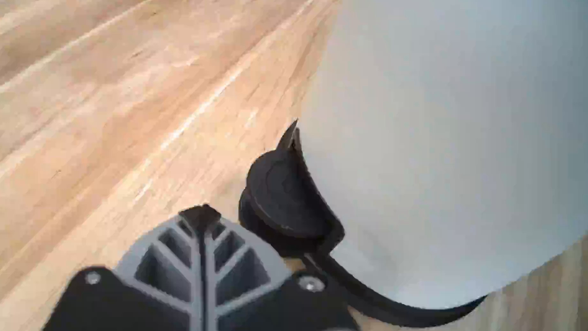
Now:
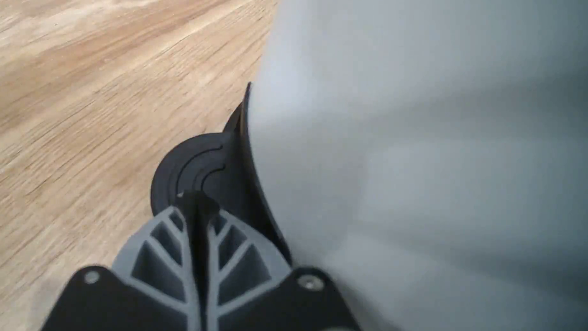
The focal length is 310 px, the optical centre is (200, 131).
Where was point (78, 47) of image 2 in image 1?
[155, 103]
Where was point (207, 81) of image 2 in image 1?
[255, 114]
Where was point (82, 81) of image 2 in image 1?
[169, 128]
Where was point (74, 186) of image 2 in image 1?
[192, 200]
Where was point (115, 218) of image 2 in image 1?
[227, 215]
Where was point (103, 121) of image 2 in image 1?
[195, 154]
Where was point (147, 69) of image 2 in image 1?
[211, 112]
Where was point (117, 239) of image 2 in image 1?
hidden
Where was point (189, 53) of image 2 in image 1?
[236, 95]
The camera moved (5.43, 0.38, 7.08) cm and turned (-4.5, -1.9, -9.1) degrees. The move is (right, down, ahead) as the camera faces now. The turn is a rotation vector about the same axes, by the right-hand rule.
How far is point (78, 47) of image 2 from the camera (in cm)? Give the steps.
Match in image 1: (155, 103)
Lens distortion: small
With the camera's turn undone = (155, 103) rotated by (4.5, 1.9, 9.1) degrees = (172, 72)
Parallax in x = 172 - 78 = 94 px
Pixels from centre = 172 - 200 = -28 px
Depth = (focal length × move right - pixels from centre × move ahead) / parallax = (310 × 5.43 - (-28) × 7.08) / 94 = (1683.3 - (-198.24)) / 94 = 1881.54 / 94 = 20.0 cm
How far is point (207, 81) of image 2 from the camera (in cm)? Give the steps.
Match in image 1: (255, 114)
Lens distortion: small
With the camera's turn undone = (255, 114) rotated by (4.5, 1.9, 9.1) degrees = (270, 99)
Parallax in x = 270 - 207 = 63 px
Pixels from centre = 270 - 200 = 70 px
Depth = (focal length × move right - pixels from centre × move ahead) / parallax = (310 × 5.43 - 70 × 7.08) / 63 = (1683.3 - 495.6) / 63 = 1187.7 / 63 = 18.9 cm
